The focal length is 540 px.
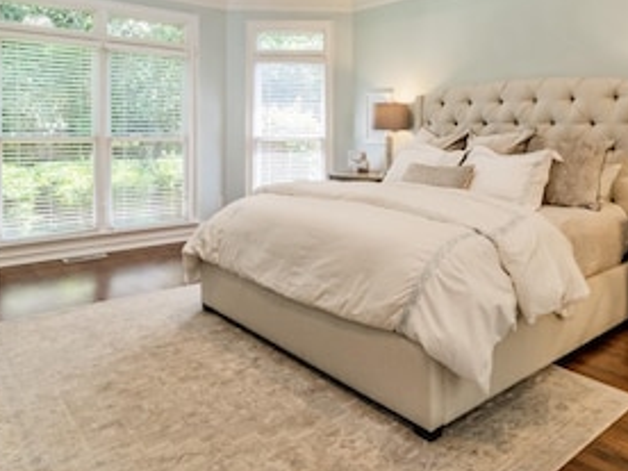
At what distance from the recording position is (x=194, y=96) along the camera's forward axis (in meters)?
6.04

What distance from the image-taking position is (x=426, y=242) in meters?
2.28

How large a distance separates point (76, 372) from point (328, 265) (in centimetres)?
143

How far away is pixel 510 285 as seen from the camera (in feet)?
7.45

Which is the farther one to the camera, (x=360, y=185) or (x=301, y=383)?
(x=360, y=185)

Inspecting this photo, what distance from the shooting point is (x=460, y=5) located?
15.1ft

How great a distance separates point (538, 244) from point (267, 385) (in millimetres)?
1455

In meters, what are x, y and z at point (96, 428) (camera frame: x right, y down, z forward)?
(-0.84, 0.75, 2.57)

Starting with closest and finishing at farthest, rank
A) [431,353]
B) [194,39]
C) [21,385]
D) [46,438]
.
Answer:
1. [431,353]
2. [46,438]
3. [21,385]
4. [194,39]

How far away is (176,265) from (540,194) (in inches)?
130

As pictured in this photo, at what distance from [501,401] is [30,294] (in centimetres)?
350

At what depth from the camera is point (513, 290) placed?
7.47 feet

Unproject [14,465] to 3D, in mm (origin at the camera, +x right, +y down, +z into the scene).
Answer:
(-1049, 797, 2378)

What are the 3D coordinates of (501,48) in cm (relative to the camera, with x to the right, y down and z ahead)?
(166, -164, 430)

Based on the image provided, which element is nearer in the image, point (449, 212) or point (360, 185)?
point (449, 212)

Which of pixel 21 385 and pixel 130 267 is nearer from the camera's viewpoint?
pixel 21 385

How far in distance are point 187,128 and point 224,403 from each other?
4.05 meters

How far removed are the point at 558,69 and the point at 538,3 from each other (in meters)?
0.59

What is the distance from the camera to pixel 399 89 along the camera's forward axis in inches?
212

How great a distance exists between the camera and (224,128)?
6293 mm

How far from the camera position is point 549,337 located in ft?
8.70

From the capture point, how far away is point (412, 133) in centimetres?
515

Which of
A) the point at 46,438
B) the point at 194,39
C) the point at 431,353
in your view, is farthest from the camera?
the point at 194,39
